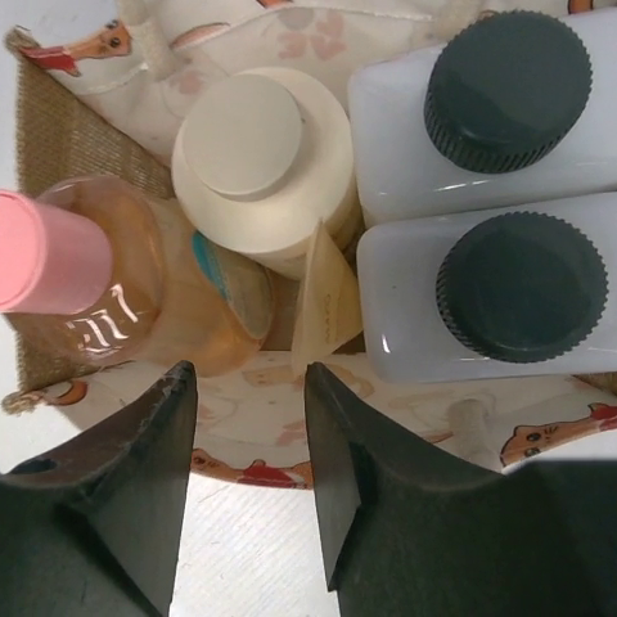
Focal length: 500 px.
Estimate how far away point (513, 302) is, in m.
0.11
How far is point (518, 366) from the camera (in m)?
0.12
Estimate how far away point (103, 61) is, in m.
0.18
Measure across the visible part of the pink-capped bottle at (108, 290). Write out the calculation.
Physical size ≈ 5.8 cm
Opposite edges: (79, 362), (148, 197)
Apparent size = √((148 - 79)² + (362 - 197)²) = 179 px
